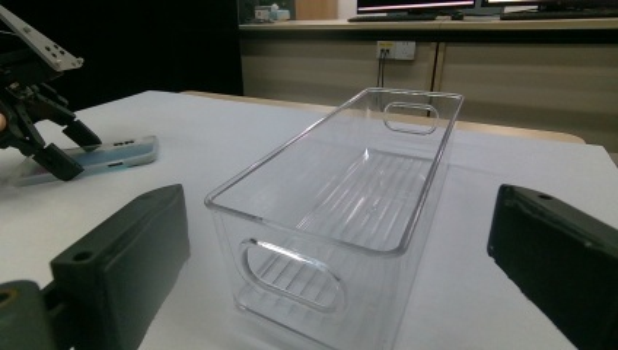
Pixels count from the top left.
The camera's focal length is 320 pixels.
<question>How far is point x=242, y=255 located from point x=403, y=34? (in centimeters)</question>
<answer>143.2</answer>
<question>Measure the straight-line distance from point x=588, y=178 to point x=249, y=296. (in centimeters)</question>
<answer>32.9</answer>
<question>Work out how far point x=591, y=54 is from the camera's viewpoint. (in centimeters)</question>
<answer>116.5</answer>
<question>Check whether the distance from the camera to point x=249, y=296 is below 29 cm. (yes/no)</question>
<answer>yes</answer>
<question>Point x=38, y=102 vs point x=588, y=178, which is nearer the lens?</question>
<answer>point x=588, y=178</answer>
<question>what is distance of point x=403, y=34 to the camera
(in centimeters)</question>
<answer>135.8</answer>
<question>Depth ordering question: point x=242, y=255 in front of point x=286, y=67 relative to the camera? (yes/no)</question>
<answer>yes</answer>
<question>Taking depth into account, what's the distance between point x=286, y=67 and point x=38, y=102? (in centimeters)</question>
<answer>144.3</answer>
